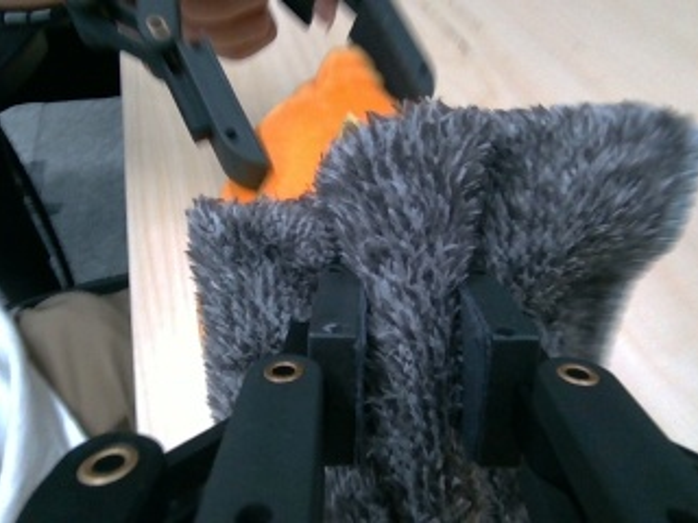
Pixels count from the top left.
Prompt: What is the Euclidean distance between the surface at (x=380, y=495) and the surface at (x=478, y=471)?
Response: 2 cm

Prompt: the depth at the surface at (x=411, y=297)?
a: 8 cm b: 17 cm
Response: a

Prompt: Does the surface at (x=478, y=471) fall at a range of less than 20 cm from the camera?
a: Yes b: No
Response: a

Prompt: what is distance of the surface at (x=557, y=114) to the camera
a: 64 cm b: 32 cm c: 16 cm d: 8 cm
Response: d

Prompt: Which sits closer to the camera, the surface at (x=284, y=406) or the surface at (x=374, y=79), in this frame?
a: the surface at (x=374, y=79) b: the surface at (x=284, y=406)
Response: b

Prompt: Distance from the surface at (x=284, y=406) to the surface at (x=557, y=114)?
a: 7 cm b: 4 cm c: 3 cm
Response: a

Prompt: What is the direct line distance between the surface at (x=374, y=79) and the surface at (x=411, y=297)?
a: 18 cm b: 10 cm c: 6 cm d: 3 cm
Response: b

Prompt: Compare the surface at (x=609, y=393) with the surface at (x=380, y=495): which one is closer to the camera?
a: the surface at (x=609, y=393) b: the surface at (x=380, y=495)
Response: a

